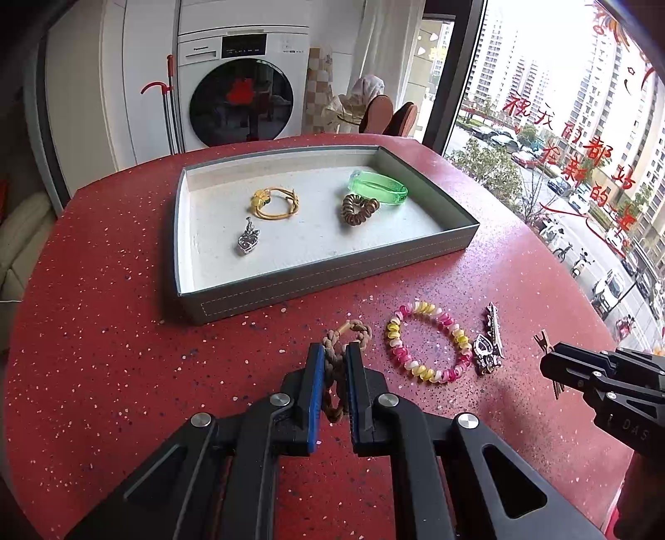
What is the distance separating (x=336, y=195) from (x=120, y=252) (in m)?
0.256

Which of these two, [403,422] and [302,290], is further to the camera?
[302,290]

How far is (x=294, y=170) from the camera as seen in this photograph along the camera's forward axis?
0.324m

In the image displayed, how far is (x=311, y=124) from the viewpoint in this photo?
46.49 inches

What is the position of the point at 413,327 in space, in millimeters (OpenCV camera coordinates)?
(61, 34, 192)

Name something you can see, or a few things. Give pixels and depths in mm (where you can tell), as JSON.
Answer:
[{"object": "washing machine", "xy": [243, 83], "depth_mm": 819}, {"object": "green bangle", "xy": [378, 187]}, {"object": "gold ring bracelet", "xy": [274, 203]}, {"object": "grey tray", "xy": [332, 282], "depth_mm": 199}, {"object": "window", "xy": [573, 137]}, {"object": "brown braided bracelet", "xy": [341, 349]}]

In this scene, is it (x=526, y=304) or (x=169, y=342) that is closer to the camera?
(x=169, y=342)

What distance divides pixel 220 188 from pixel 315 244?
15.8cm

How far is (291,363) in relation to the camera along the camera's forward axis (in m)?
0.161

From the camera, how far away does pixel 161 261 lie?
0.200 meters

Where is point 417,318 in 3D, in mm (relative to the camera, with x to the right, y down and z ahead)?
(65, 28, 197)

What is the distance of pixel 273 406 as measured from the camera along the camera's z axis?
0.074 m

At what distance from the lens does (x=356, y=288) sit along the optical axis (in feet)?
0.686

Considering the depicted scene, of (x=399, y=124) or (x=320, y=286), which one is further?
(x=399, y=124)

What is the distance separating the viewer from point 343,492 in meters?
0.111

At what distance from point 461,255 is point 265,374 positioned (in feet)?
0.759

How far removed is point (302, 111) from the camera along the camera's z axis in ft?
3.519

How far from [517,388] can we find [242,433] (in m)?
0.210
